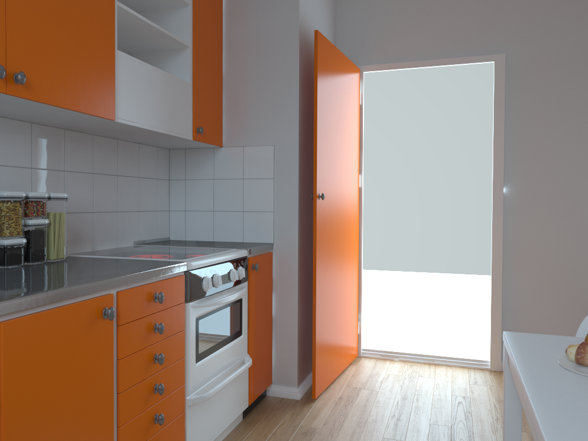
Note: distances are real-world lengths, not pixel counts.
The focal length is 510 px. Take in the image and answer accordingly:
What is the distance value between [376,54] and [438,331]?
634cm

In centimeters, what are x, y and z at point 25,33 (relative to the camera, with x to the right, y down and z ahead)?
(-79, -57, 159)

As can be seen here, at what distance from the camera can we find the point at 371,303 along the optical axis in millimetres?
11127

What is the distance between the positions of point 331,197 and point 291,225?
0.33m

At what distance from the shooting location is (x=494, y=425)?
2.51 m

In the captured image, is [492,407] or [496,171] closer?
[492,407]

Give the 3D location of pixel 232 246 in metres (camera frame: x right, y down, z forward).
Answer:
(-0.24, 0.16, 2.66)

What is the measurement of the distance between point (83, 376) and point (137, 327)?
266mm

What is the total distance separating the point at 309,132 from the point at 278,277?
87cm

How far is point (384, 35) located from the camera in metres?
3.55

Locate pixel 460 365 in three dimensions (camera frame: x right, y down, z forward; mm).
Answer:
(1212, 1006, 3397)

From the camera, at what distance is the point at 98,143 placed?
8.09 feet

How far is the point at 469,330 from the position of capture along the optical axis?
8777 mm

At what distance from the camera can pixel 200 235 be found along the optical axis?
3015mm

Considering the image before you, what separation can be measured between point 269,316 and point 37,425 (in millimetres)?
1664

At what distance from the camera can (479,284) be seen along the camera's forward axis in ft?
45.3

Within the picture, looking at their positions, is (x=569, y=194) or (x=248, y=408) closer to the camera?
(x=248, y=408)

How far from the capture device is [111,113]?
6.54ft

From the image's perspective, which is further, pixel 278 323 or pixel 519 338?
pixel 278 323

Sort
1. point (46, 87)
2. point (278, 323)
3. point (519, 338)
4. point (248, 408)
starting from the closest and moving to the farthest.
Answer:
point (519, 338)
point (46, 87)
point (248, 408)
point (278, 323)

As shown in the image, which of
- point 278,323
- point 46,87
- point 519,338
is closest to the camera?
point 519,338

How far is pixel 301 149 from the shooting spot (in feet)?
9.41

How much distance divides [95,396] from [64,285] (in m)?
0.34
